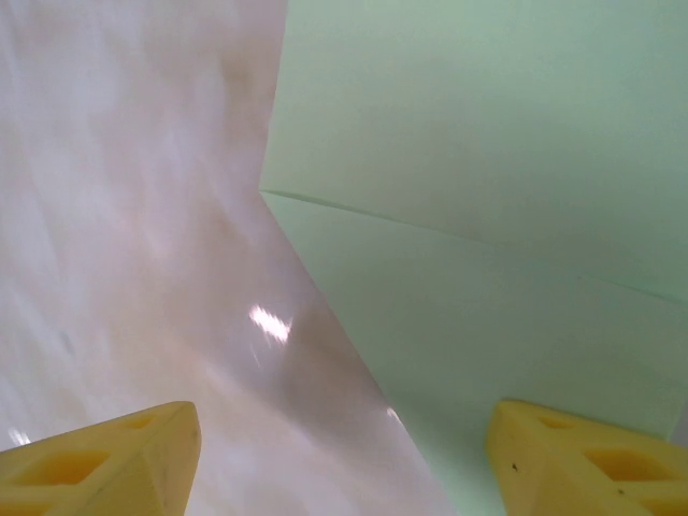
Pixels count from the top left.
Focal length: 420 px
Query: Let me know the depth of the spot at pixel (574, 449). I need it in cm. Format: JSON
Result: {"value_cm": 6.8}
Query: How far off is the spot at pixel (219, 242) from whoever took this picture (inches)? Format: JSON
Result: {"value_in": 4.4}
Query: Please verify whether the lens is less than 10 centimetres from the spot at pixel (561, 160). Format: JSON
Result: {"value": true}
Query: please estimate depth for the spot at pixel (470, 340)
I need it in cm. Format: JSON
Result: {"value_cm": 8.8}
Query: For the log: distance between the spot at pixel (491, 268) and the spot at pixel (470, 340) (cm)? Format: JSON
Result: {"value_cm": 1.6}
